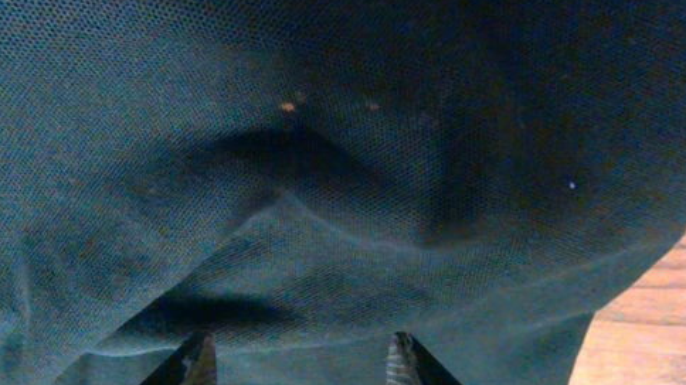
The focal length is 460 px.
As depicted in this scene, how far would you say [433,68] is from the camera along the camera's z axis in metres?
0.113

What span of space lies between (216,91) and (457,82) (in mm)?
58

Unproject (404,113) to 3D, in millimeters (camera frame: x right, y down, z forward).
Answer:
(15, -19, 115)

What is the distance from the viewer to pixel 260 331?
14.9cm

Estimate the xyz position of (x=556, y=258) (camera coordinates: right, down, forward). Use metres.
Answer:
(0.062, 0.019, 0.139)

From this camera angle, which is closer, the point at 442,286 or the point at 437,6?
the point at 437,6

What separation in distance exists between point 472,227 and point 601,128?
42mm

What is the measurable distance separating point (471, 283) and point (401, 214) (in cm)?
3.8

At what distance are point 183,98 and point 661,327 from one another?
18.6 cm

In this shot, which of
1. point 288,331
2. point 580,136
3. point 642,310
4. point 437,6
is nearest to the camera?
point 437,6

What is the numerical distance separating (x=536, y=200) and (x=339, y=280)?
0.202ft

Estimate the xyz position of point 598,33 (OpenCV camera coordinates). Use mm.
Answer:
(61, -38, 116)

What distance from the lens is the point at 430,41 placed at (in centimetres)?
11.1

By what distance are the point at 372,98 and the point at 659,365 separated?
0.167 meters

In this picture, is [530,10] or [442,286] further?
[442,286]

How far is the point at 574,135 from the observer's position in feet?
0.421

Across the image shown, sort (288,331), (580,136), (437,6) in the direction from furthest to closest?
(288,331), (580,136), (437,6)

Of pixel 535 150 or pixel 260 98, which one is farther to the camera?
pixel 535 150

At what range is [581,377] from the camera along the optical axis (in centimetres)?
19.3

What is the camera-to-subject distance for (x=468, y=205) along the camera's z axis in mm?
128

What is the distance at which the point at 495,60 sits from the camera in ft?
0.386

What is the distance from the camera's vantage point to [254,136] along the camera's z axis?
0.115 metres

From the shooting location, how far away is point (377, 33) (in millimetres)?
107
